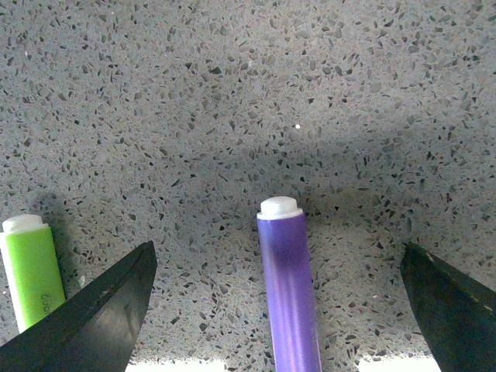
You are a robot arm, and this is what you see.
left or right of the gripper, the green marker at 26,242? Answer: left
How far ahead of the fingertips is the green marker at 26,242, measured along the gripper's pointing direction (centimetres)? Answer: 0.8 centimetres
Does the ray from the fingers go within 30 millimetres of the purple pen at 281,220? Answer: yep
